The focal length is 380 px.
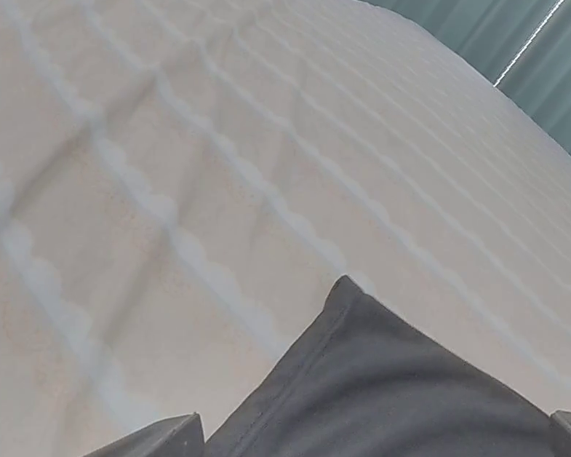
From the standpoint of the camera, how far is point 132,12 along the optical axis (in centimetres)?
37.4

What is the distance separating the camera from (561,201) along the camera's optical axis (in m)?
0.56

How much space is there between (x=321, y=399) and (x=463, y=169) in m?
0.37

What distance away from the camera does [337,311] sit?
0.22 meters

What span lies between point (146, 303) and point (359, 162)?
0.23 metres

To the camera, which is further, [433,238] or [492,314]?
[433,238]

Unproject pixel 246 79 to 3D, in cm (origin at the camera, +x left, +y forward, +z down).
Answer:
(4.3, 36.8, -14.7)

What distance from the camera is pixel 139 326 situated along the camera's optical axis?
17.7 centimetres

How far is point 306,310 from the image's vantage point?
21.8 centimetres

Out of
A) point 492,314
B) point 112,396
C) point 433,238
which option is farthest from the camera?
point 433,238

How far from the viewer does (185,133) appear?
0.28 meters

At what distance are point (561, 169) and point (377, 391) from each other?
81.8 cm

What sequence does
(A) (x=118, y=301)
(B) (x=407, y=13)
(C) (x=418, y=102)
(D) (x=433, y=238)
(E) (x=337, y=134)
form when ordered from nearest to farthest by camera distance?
(A) (x=118, y=301) → (D) (x=433, y=238) → (E) (x=337, y=134) → (C) (x=418, y=102) → (B) (x=407, y=13)

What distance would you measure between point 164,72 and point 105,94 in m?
0.07

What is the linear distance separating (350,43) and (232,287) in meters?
0.53

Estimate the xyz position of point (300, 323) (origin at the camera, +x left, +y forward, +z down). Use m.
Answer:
(-0.007, 0.211, 0.054)

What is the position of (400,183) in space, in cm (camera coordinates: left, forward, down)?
(-11.0, 35.2, -4.5)

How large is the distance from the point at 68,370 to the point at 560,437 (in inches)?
7.17

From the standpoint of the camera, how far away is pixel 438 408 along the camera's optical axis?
193mm

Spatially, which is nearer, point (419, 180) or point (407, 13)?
point (419, 180)

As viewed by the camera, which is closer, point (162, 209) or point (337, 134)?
point (162, 209)

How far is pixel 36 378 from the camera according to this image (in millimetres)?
144

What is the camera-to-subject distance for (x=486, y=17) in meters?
1.26
